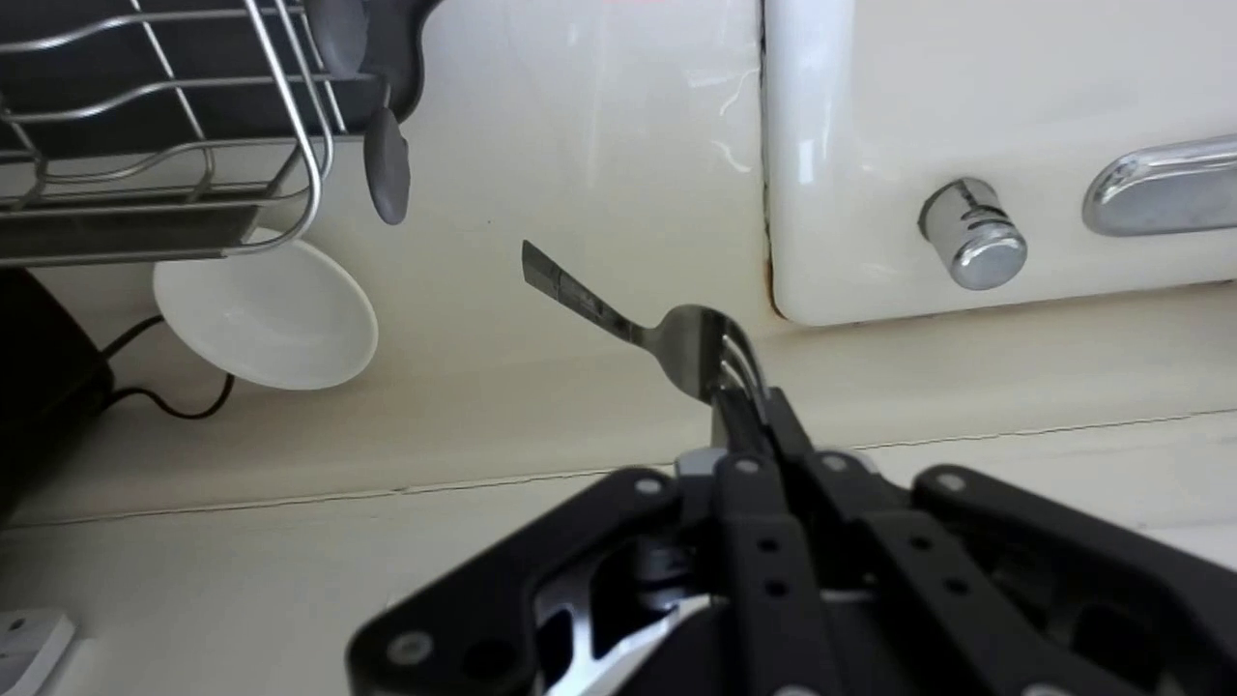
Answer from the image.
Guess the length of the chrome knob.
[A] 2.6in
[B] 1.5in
[A]

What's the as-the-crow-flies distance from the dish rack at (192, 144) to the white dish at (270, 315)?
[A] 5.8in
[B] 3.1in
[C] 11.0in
[A]

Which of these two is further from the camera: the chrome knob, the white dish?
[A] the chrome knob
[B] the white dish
[B]

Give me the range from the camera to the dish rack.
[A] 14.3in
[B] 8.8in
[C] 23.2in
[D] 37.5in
[A]

